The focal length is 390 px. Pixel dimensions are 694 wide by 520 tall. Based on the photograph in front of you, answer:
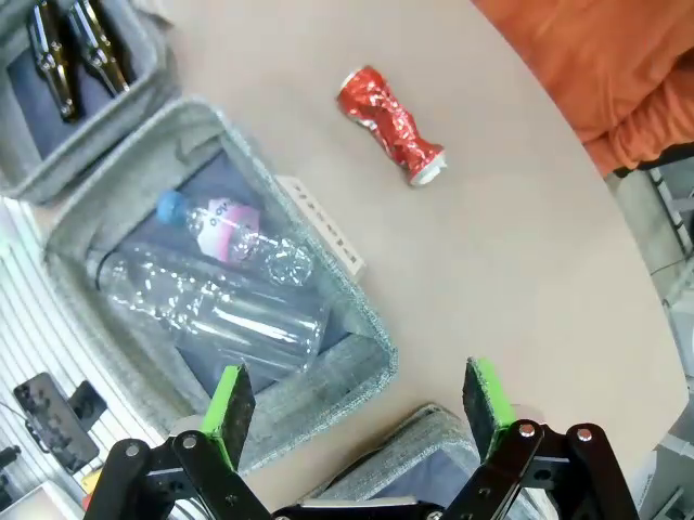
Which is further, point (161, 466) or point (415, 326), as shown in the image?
point (415, 326)

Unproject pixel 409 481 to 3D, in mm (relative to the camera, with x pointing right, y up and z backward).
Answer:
(69, -238, -388)

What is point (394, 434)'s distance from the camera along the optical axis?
393 mm

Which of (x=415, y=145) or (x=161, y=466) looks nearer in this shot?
(x=161, y=466)

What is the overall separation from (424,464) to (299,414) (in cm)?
15.0

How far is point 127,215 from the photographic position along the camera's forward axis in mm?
381

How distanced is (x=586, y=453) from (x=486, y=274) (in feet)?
1.12

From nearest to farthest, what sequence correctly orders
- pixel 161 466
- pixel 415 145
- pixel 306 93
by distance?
pixel 161 466, pixel 415 145, pixel 306 93

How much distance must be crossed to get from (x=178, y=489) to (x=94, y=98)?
508 millimetres

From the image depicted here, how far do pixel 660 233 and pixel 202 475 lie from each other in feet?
5.53

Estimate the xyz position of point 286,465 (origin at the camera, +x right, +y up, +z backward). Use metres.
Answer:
(-0.068, -0.221, -0.397)

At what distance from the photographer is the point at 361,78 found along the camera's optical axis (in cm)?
37.8

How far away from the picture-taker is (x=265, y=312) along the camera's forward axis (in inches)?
15.97

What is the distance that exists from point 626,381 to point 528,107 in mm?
361

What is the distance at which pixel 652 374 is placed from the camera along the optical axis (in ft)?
1.27

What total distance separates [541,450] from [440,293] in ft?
1.06

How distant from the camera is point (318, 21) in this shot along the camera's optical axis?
1.436 feet

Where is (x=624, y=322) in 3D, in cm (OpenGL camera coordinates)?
(33.7, -6.7, -39.3)

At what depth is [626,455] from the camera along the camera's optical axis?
379 millimetres

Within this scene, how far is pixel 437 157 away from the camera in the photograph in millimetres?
373

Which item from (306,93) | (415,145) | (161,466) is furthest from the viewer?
(306,93)

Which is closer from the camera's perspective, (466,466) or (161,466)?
(161,466)

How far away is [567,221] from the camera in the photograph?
40.6 centimetres
